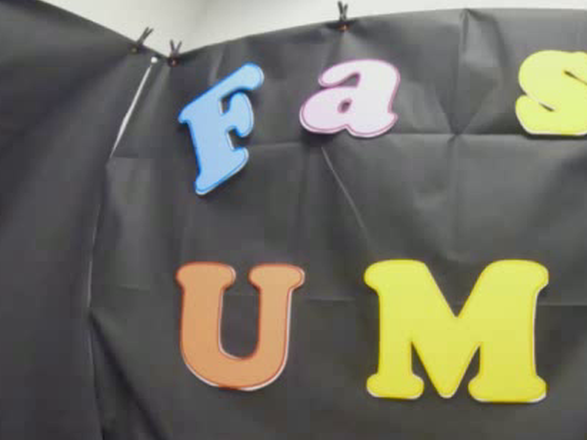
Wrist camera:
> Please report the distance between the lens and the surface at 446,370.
76.4 cm
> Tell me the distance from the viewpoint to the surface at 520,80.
85.6 cm
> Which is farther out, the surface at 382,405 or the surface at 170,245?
the surface at 170,245
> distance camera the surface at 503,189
80.4 cm
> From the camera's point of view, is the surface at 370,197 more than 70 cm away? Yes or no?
yes
